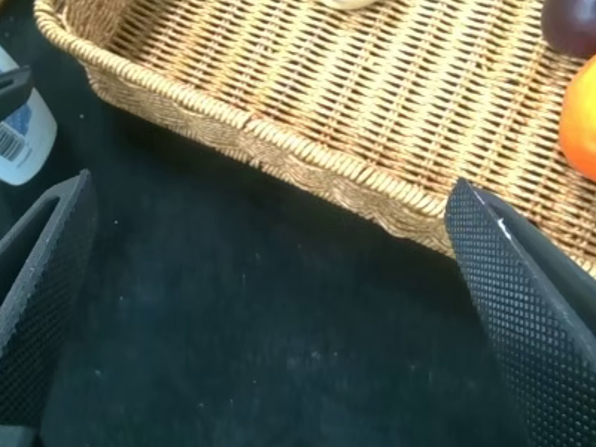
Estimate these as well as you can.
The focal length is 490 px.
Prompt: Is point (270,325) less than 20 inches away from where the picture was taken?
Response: Yes.

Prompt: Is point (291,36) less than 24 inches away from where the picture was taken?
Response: Yes.

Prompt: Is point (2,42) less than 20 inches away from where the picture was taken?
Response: Yes.

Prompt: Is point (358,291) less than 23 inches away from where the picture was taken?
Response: Yes.

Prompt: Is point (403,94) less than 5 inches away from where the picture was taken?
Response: No.

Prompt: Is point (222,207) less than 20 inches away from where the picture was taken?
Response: Yes.

